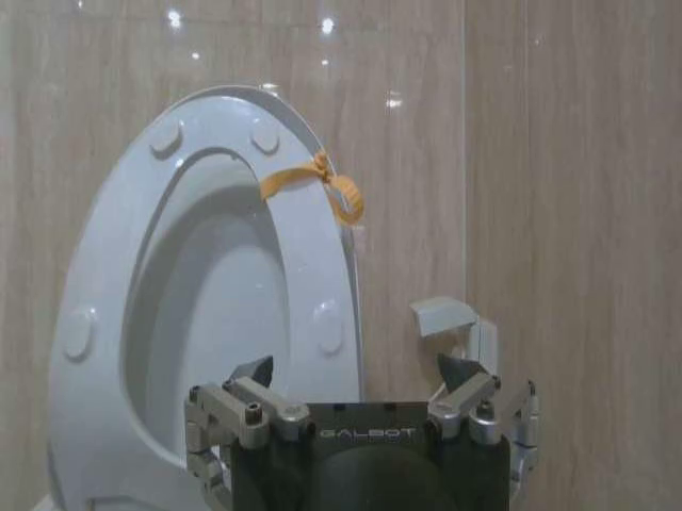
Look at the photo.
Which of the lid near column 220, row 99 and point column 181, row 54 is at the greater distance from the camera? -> point column 181, row 54
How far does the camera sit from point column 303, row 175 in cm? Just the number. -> 42.6
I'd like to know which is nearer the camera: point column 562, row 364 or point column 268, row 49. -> point column 562, row 364
